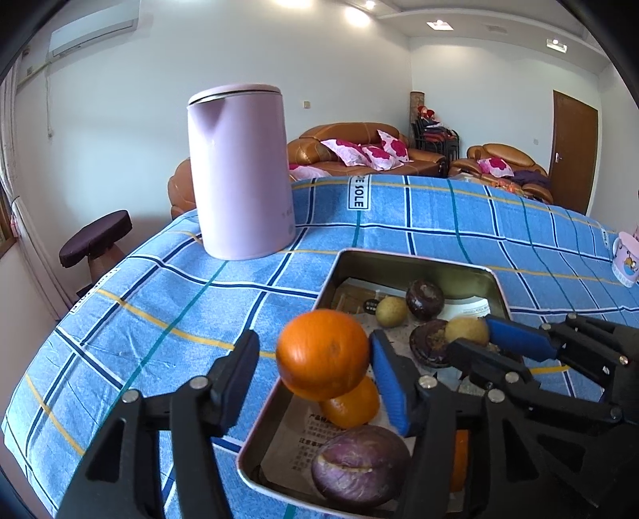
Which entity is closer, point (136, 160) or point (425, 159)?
point (136, 160)

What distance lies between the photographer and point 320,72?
2111 millimetres

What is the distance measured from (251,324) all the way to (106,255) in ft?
5.258

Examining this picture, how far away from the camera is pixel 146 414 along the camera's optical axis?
2.30 inches

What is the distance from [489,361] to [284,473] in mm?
129

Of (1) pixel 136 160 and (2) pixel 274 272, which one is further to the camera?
(1) pixel 136 160

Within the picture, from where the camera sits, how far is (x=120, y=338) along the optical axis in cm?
17.8

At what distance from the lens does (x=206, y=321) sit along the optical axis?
0.218 m

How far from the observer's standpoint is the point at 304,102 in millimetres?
2189

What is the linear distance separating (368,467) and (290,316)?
6.09 inches

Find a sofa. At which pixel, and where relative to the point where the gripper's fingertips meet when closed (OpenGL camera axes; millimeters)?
(359, 134), offset (556, 1668, -2387)

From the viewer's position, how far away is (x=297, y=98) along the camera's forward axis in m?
2.113

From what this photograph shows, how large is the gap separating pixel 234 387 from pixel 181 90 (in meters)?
2.252

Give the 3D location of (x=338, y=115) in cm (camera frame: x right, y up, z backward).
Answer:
(31.3, 192.8, -254.2)

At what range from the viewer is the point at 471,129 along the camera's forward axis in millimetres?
2871

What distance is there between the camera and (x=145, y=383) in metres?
0.154

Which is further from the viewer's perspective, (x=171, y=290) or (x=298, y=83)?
(x=298, y=83)

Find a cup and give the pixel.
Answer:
(627, 260)

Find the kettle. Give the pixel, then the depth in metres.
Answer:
[240, 172], 0.250 metres

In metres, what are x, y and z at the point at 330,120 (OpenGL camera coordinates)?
(0.215, 1.828, -2.510)

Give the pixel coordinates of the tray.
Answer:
(415, 260)
